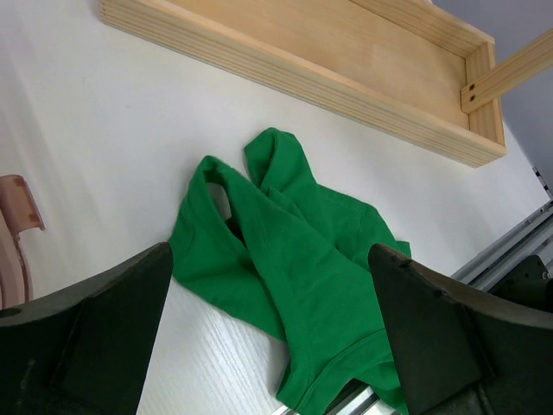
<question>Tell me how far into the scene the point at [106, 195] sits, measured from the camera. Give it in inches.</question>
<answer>It's roughly 12.9 inches from the lens.</answer>
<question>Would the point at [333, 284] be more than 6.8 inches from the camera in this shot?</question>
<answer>yes</answer>
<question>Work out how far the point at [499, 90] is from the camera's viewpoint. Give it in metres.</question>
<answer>It's roughly 0.513 metres from the lens.</answer>
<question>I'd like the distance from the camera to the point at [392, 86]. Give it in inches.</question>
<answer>Close to 20.5 inches.</answer>
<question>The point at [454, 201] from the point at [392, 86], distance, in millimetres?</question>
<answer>They're about 201 millimetres apart.</answer>
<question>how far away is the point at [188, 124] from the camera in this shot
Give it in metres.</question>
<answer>Maybe 0.383 metres.</answer>
